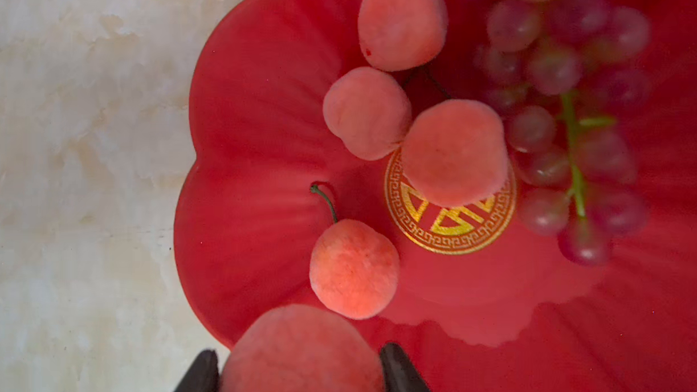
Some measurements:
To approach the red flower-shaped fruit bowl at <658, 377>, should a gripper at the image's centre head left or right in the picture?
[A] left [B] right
[B]
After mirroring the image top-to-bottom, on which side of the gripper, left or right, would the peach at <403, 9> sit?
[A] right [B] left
[A]
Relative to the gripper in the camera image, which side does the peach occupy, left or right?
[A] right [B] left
[A]
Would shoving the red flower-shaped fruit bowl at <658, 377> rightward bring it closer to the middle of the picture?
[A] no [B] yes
[A]
